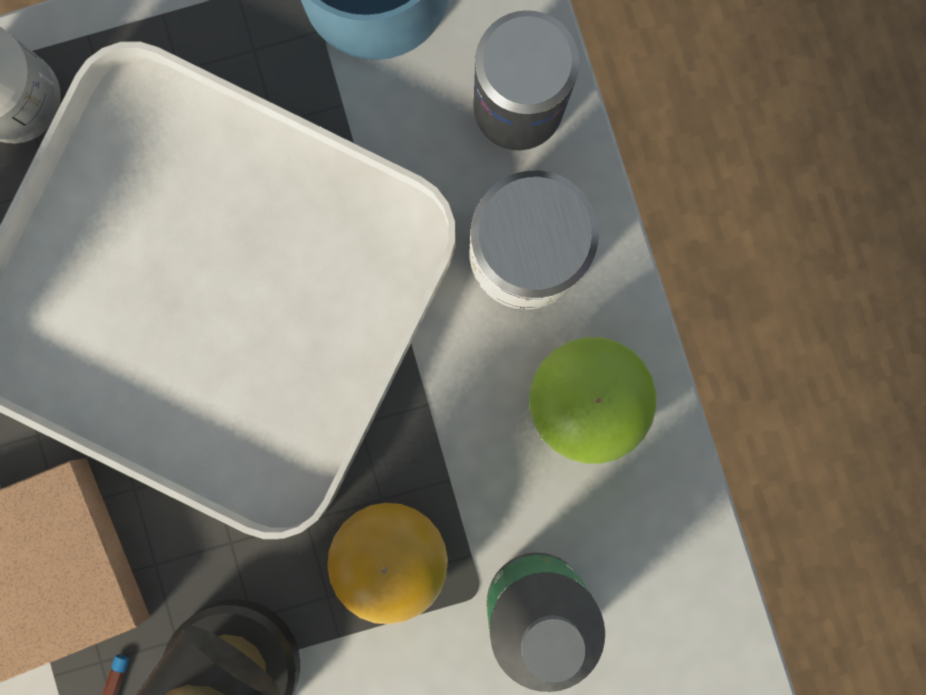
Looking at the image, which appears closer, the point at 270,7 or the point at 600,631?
the point at 600,631

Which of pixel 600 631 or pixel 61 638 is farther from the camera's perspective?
pixel 61 638

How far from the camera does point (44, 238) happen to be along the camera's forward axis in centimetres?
95.3

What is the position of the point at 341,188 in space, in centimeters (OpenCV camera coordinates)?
(-7.1, -9.3, 95.4)

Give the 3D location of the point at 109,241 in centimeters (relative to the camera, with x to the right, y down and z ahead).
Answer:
(-20.6, -6.2, 95.3)

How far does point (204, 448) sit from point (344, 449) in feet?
0.268

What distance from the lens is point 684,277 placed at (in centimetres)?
184.1

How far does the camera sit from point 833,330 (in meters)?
1.840

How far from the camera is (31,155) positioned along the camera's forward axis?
95.7cm

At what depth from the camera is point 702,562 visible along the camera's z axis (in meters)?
0.952

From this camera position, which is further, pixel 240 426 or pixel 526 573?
pixel 240 426

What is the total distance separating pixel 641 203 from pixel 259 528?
100.5cm

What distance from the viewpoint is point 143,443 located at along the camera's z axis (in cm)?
95.0

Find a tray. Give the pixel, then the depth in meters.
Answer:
(211, 289), 0.952 meters

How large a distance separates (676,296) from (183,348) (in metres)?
0.979

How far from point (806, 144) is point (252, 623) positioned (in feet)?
3.698

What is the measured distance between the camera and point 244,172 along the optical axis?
0.954 metres

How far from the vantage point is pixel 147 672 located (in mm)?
949
